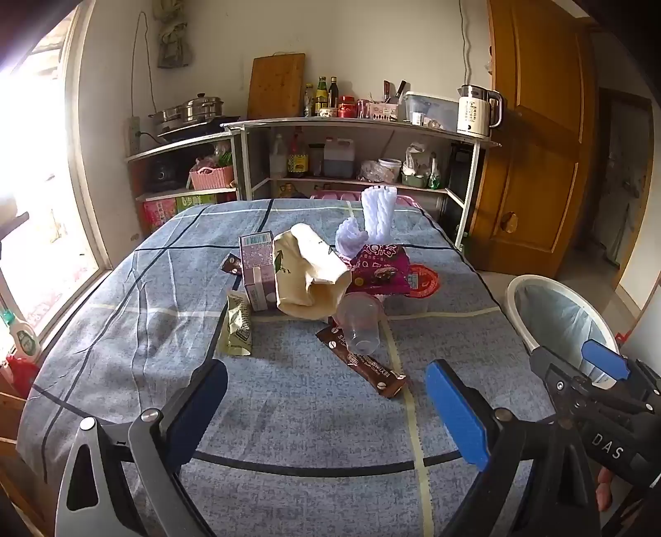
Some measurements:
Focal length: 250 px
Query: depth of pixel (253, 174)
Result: approx. 1.102 m
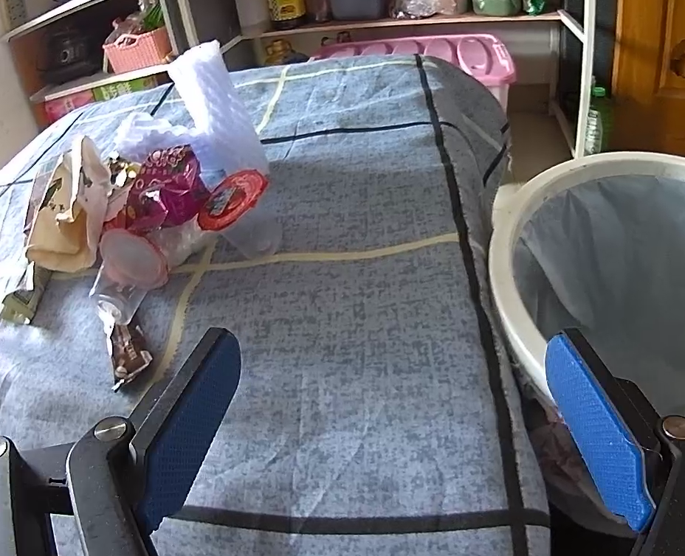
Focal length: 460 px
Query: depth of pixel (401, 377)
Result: approx. 0.192 m
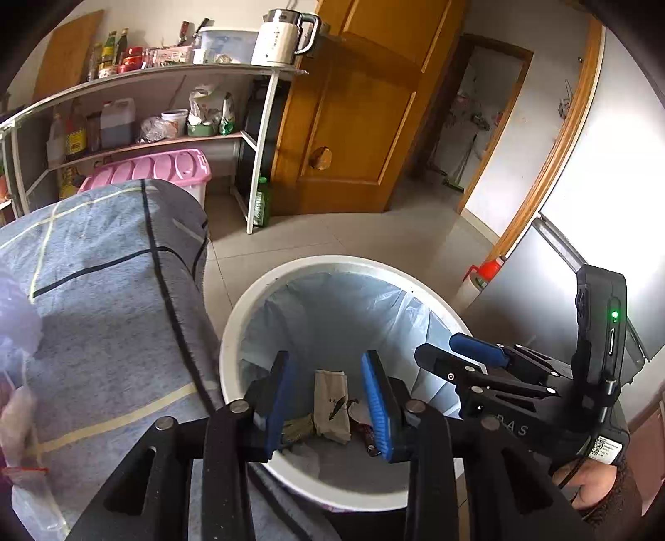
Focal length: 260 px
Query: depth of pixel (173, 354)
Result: approx. 0.150 m
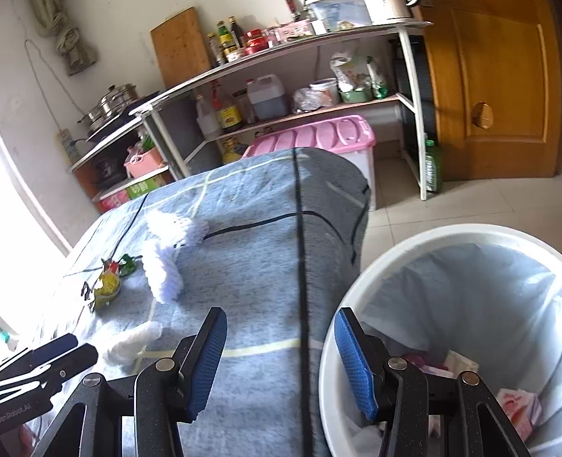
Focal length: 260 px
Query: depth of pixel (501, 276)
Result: approx. 0.175 m
